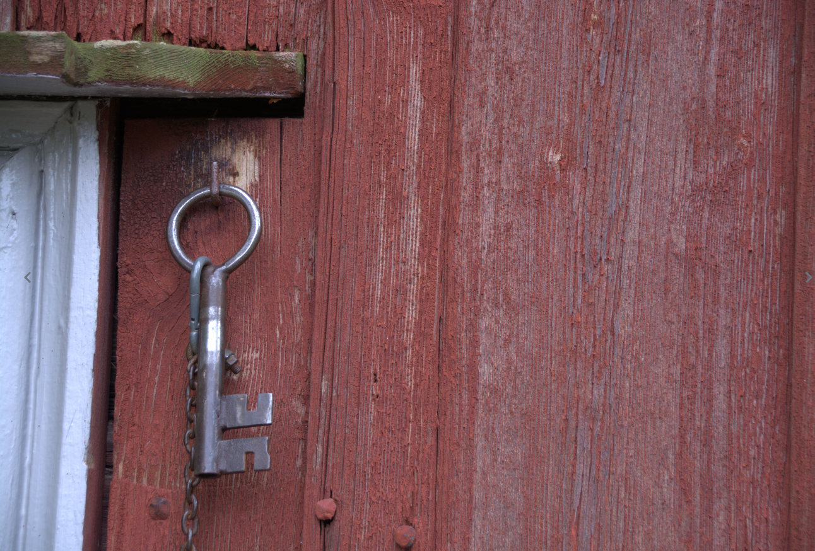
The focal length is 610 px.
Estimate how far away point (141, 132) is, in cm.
36.3
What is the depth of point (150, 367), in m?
0.355
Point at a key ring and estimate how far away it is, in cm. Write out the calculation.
Pixel: (200, 197)
Edges: (167, 233), (260, 220)
Size in the image = sqrt((260 - 167)^2 + (233 - 220)^2) = 94 px
True size ≈ 5.2 cm
Depth = focal length * true size / size in the image = 610 * 5.2 / 94 = 33.7 cm
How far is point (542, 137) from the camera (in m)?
0.356
